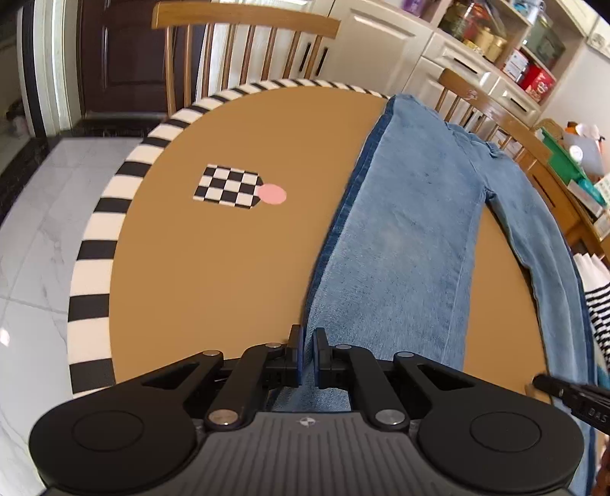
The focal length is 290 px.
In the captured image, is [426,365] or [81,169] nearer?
[426,365]

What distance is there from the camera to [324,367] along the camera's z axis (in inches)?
3.95

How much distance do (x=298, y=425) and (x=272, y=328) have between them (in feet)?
0.361

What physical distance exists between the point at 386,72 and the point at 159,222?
1201mm

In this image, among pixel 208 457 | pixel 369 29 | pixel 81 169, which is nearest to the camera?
pixel 208 457

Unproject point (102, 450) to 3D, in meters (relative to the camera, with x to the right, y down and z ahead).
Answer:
(-0.048, 0.043, 0.042)

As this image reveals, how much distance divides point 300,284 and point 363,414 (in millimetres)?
132

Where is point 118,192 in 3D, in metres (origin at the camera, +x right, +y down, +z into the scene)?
(-0.142, -0.057, 0.173)

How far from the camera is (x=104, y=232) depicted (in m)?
0.153

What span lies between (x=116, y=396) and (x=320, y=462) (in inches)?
2.33

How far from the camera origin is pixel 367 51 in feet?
2.865

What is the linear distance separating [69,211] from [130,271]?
134.7 cm

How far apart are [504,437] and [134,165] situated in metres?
0.270

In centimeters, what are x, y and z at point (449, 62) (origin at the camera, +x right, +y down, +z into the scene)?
(63.6, -91.5, 88.6)

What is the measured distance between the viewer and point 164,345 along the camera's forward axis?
0.139m

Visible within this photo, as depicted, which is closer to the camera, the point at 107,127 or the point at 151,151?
the point at 151,151

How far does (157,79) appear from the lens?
1.257 meters

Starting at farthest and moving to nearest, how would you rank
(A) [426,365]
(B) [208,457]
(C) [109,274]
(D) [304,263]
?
(D) [304,263], (C) [109,274], (A) [426,365], (B) [208,457]

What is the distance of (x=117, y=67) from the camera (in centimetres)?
110.4

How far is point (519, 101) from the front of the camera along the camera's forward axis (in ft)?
3.247

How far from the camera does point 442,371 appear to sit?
0.270 feet

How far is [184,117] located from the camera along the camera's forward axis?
0.243 m

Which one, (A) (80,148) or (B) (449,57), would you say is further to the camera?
(A) (80,148)
